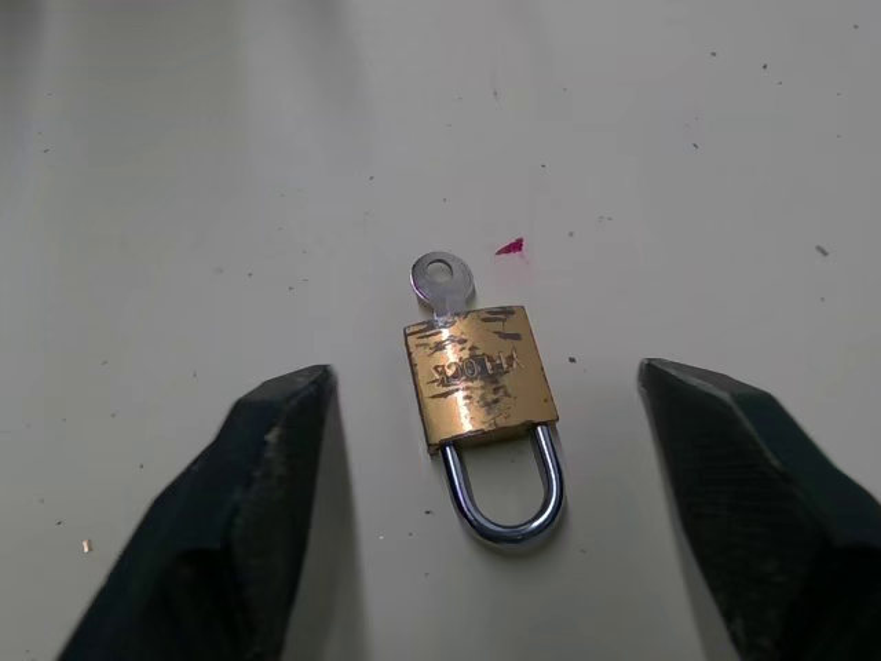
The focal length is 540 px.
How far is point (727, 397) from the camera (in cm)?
7.5
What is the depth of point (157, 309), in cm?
11.1
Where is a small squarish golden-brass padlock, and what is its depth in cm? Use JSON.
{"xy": [475, 364], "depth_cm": 9.9}
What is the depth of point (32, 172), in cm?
12.6
